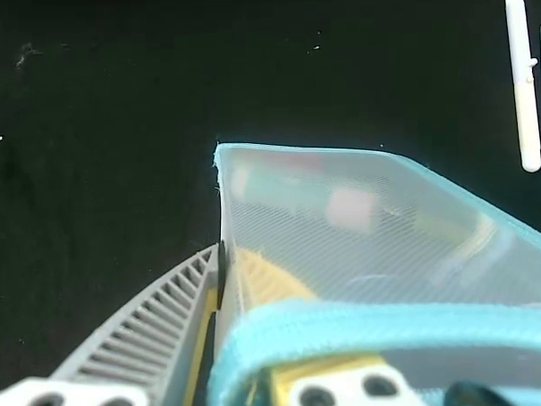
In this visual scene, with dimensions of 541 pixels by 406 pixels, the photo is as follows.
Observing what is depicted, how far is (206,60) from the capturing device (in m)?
0.304

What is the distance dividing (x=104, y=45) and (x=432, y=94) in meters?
0.248

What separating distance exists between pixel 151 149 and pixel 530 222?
0.266 meters

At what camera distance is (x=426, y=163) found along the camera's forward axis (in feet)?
0.942

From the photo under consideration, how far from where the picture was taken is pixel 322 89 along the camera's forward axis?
30.0 cm

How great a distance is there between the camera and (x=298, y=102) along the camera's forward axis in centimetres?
29.7

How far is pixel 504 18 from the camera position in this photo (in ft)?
1.034

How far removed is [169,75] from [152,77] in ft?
0.041

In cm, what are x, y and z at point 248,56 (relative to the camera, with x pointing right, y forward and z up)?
(-1.7, 30.5, 11.0)

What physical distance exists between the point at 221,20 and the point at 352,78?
4.34 inches

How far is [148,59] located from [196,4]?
0.190ft

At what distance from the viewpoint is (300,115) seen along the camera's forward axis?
294mm

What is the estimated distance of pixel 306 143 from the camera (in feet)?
0.942

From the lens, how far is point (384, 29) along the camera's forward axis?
312mm

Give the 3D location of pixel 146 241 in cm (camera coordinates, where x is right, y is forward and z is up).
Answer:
(-8.4, 27.3, -2.6)

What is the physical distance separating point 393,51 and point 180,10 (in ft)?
0.546

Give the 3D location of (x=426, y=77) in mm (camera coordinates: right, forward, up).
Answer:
(116, 304, 93)

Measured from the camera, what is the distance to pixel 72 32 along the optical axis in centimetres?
30.9
